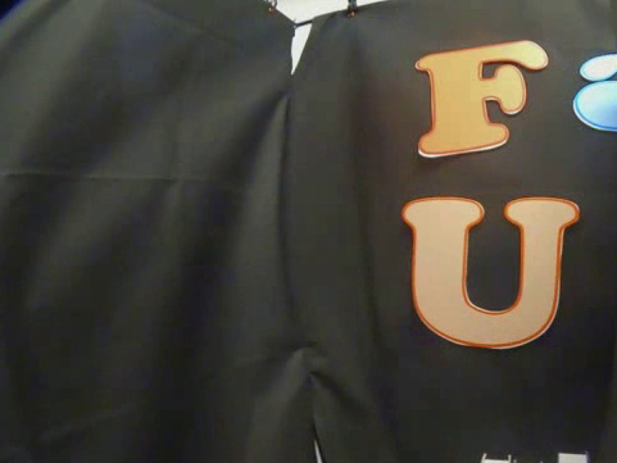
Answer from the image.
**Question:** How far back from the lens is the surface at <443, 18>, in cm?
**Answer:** about 83.0 cm

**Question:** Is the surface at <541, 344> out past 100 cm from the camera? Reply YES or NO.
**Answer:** NO

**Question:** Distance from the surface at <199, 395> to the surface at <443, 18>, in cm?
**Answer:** about 101.3 cm

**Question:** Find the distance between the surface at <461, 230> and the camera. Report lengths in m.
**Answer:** about 0.697 m

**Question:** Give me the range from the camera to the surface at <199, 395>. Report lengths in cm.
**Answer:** about 65.9 cm

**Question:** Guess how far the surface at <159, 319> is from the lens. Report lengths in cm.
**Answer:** about 64.0 cm

